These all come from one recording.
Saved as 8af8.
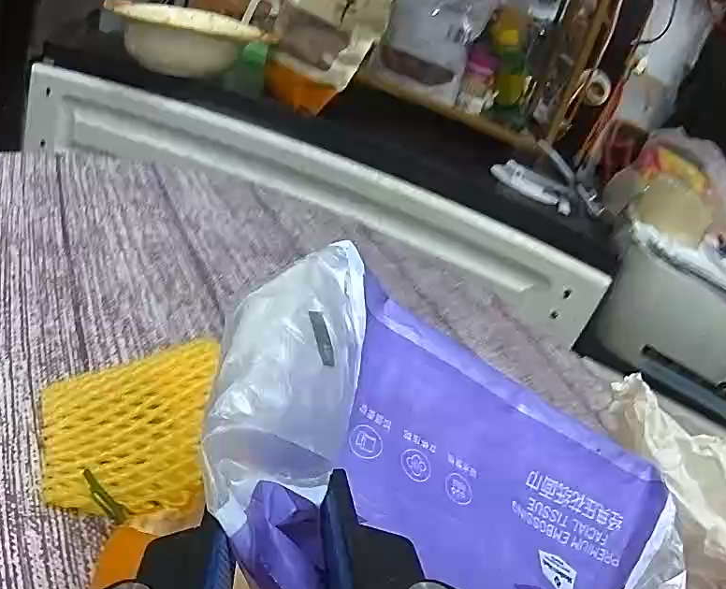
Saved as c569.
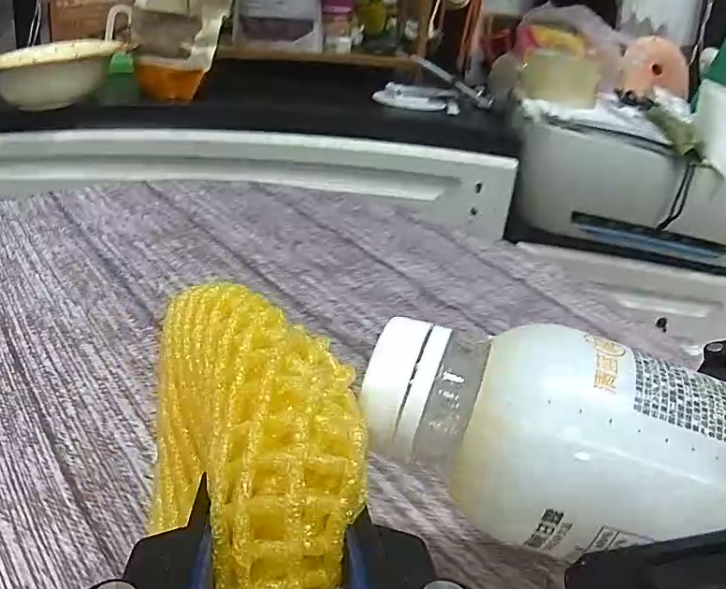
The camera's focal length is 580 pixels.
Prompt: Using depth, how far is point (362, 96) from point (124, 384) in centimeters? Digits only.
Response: 55.0

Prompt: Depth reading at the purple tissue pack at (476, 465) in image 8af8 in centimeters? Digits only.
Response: 15.7

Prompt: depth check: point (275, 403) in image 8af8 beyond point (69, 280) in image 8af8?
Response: No.

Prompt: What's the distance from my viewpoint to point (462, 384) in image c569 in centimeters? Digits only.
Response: 13.8

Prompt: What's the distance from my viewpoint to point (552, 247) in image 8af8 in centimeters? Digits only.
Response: 64.2

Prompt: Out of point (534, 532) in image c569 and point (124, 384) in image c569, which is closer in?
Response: point (534, 532) in image c569

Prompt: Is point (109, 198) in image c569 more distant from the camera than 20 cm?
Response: Yes.

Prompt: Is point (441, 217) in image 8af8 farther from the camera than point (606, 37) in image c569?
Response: No.

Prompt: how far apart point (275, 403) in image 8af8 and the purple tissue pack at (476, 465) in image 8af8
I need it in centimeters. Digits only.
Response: 7.1

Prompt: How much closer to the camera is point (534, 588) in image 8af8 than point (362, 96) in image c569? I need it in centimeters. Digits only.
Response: 57.1

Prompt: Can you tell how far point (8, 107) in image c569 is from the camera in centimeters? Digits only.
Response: 62.5

